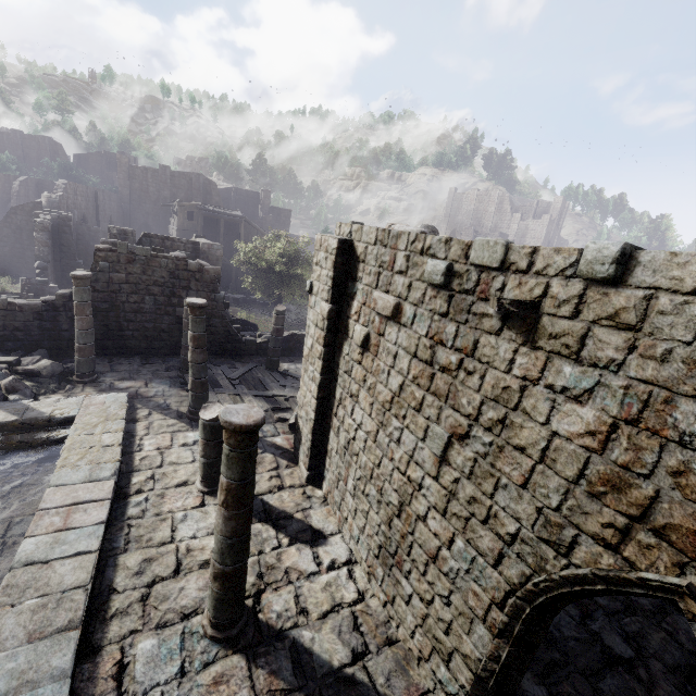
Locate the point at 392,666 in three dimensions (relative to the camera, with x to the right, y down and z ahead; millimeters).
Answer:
(732, 5284, 5781)

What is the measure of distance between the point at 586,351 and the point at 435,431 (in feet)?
8.12

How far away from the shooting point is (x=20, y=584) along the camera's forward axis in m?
5.65

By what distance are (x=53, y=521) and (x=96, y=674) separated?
10.2ft

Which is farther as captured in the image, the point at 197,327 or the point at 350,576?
the point at 197,327

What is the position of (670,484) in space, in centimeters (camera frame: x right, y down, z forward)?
(276, 117, 298)

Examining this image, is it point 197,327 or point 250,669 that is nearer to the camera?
point 250,669

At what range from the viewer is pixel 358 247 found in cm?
752

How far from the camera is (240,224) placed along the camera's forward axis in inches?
1598

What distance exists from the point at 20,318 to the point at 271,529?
43.8ft

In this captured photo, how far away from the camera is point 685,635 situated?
7.01 metres

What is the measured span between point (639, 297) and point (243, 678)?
723cm

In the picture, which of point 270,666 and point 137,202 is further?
point 137,202

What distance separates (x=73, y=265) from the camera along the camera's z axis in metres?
26.5

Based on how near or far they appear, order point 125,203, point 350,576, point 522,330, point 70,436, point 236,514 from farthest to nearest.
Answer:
1. point 125,203
2. point 70,436
3. point 350,576
4. point 236,514
5. point 522,330

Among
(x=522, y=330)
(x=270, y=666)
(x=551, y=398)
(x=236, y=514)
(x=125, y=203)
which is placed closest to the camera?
(x=551, y=398)

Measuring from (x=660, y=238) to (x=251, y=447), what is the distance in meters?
88.1

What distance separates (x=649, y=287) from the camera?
315 centimetres

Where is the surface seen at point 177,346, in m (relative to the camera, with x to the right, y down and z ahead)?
(-8.05, -0.08, 16.45)

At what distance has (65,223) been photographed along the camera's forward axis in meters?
25.6

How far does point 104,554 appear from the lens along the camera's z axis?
6.68m

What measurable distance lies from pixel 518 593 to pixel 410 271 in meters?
4.78

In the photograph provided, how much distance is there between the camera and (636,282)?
3.24m
